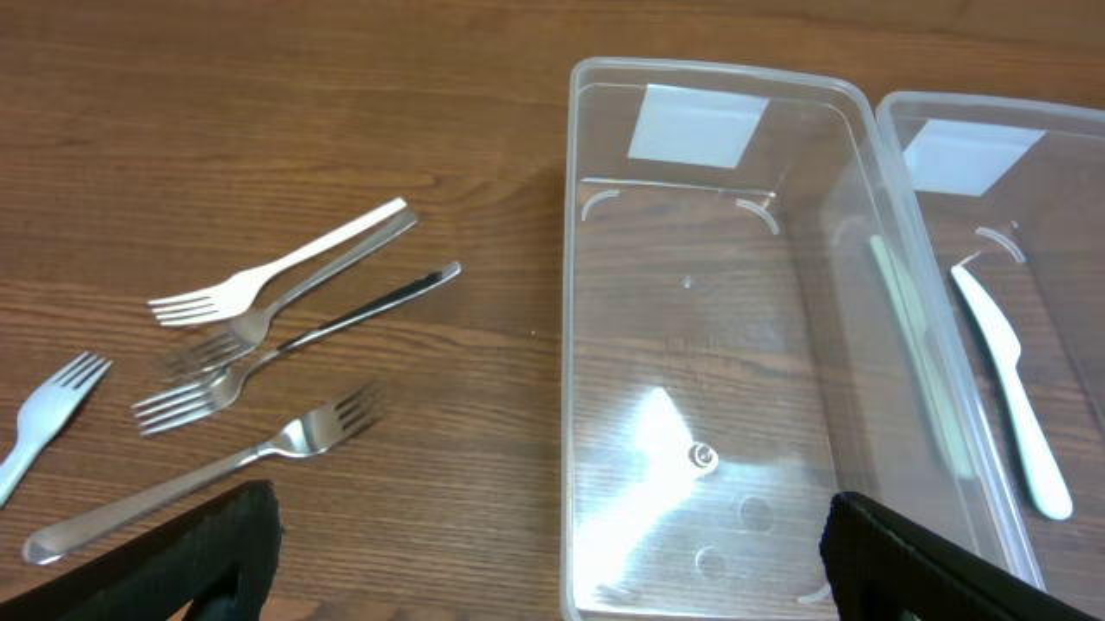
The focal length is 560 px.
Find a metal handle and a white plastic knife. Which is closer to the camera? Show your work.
Metal handle: at (63, 537), depth ≈ 28.2 cm
White plastic knife: at (1048, 492), depth ≈ 32.8 cm
Compare the depths: 28.2 < 32.8
Closer: metal handle
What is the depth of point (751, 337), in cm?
37.0
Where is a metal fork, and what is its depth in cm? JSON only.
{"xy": [190, 402], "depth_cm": 31.8}
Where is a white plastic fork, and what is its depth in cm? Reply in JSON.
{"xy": [216, 302], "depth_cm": 34.6}
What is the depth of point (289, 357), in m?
0.34
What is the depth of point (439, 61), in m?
0.47
